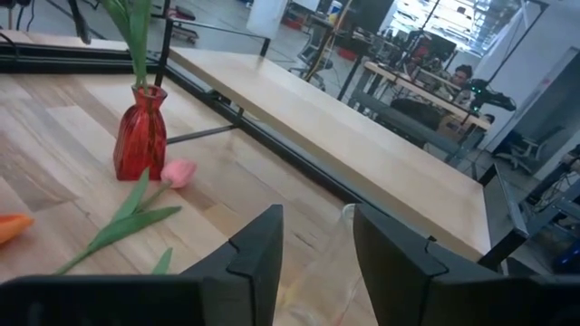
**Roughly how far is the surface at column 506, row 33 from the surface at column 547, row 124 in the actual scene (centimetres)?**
roughly 118.5 centimetres

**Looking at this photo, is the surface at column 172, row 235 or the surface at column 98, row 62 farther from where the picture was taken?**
the surface at column 98, row 62

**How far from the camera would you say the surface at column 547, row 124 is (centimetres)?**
roughly 322.7 centimetres

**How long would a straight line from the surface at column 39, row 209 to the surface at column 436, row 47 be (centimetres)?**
roughly 342.0 centimetres

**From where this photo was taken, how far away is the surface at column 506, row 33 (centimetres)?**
roughly 285.7 centimetres

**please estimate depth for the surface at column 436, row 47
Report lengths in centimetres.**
roughly 296.3 centimetres

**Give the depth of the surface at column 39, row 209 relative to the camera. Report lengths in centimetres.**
roughly 27.7 centimetres

